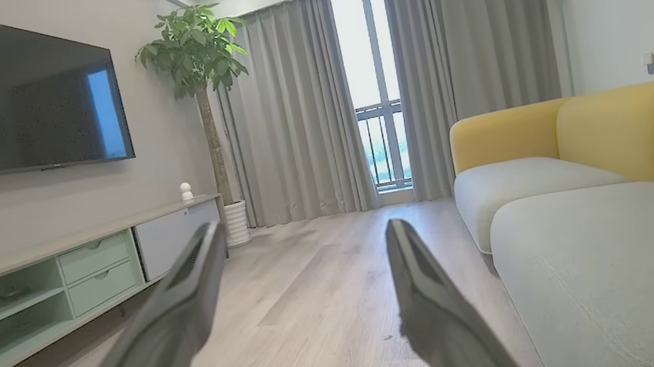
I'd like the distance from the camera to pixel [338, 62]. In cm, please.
376.6 centimetres
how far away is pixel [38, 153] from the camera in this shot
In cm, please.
191.3 centimetres
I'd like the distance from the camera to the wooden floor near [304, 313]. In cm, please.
173.4 centimetres
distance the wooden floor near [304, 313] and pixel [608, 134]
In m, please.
1.566 metres
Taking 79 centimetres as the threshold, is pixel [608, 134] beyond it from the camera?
Yes
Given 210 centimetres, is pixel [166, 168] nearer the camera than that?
No
